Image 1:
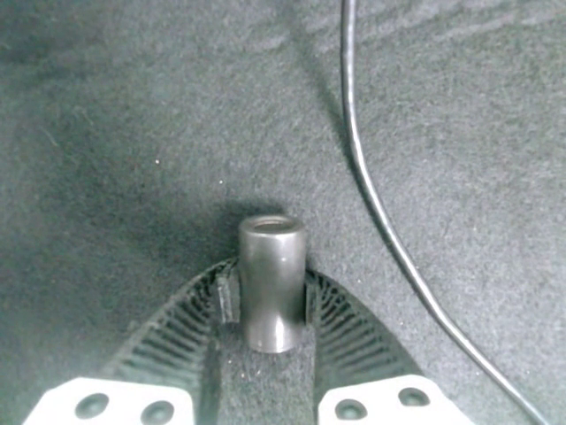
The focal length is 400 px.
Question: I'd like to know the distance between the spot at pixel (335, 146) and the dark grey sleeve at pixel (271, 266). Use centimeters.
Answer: 4.2cm

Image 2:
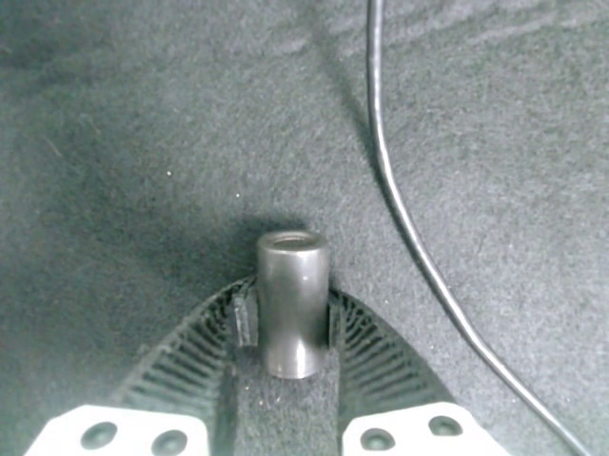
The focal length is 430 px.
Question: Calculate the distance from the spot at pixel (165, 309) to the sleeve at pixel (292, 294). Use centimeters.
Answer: 4.5cm

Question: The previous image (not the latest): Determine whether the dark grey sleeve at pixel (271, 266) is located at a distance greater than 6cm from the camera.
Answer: Yep

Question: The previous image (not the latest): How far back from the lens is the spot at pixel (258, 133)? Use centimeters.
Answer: 12.3cm

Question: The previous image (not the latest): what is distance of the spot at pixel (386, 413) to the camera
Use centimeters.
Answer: 7.1cm

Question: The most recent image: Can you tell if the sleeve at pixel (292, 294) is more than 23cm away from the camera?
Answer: Nope

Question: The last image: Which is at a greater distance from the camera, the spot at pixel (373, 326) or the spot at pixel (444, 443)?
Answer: The spot at pixel (373, 326)

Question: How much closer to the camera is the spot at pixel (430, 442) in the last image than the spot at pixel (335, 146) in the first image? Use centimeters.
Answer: 5.1cm

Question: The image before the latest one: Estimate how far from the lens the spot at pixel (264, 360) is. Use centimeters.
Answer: 13.0cm

